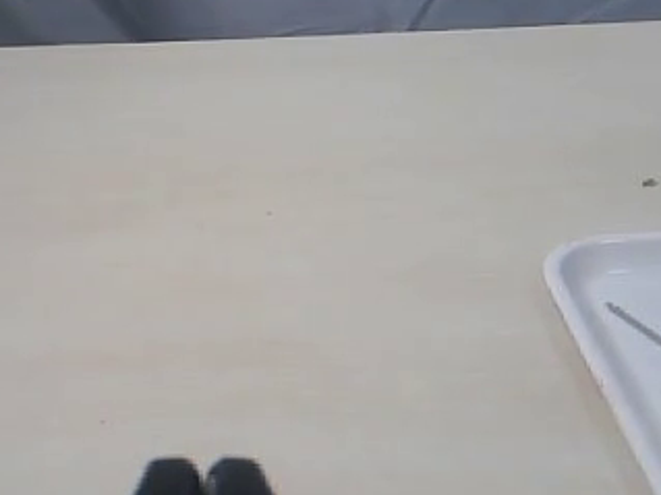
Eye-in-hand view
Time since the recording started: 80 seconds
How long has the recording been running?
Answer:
The recording has been running for 80 seconds.
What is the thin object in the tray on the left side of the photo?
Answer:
The tray is on the right side of the photo, not the left, and the thing in it is a thin, grey, rod-like object.
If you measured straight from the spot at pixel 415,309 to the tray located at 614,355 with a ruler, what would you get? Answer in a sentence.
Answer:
The straight-line distance between the spot at pixel 415,309 and the tray located at 614,355 is 77 mm.
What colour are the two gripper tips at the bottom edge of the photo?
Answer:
The two gripper tips are black.
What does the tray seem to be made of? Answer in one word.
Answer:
Plastic
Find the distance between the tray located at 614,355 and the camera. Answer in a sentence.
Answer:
Measured from the camera, the tray located at 614,355 is 404 mm away.
